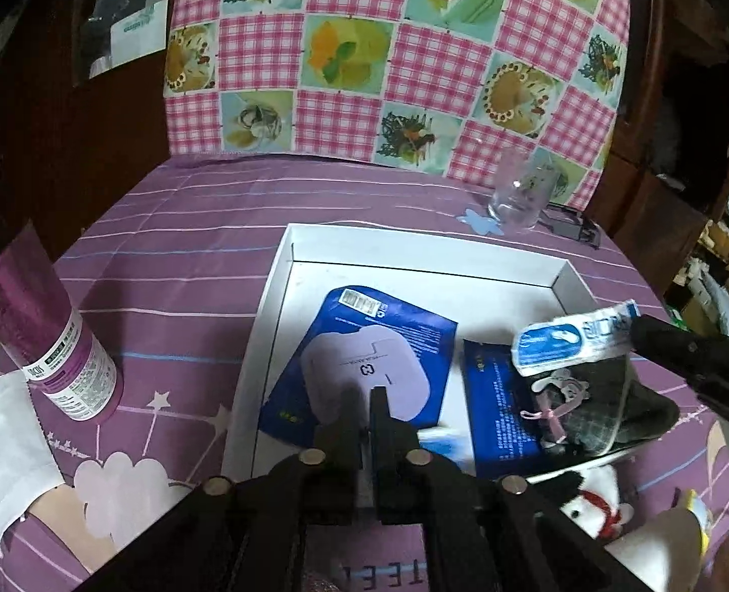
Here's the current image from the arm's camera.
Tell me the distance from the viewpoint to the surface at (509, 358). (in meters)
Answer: 0.203
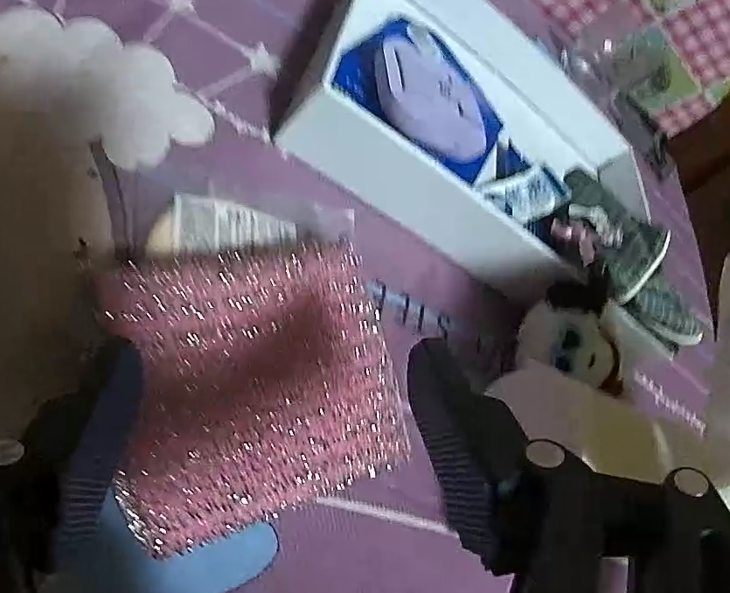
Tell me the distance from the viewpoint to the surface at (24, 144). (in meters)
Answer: 0.143
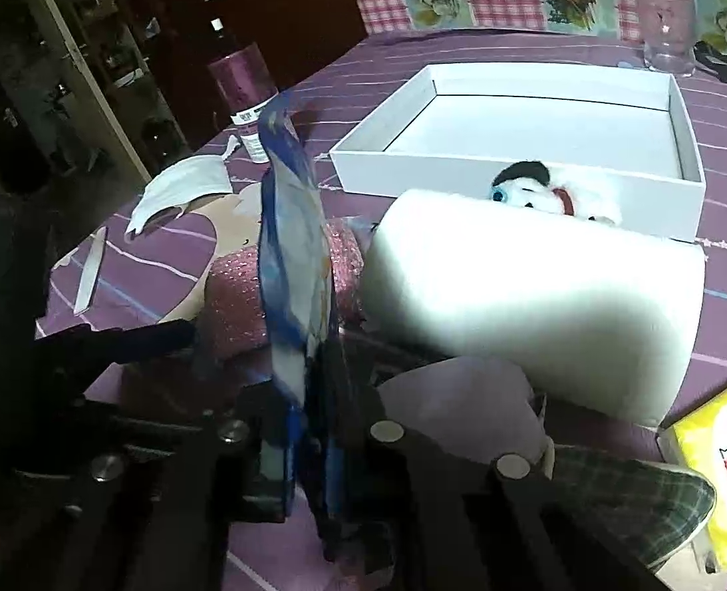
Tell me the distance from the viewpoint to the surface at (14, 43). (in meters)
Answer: 1.762
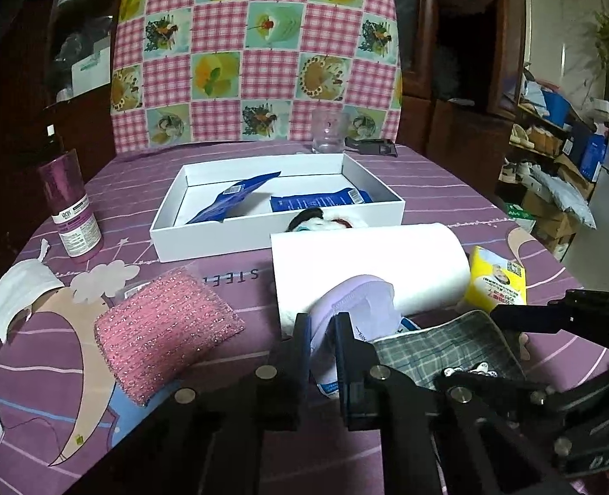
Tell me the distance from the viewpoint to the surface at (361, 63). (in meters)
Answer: 0.508
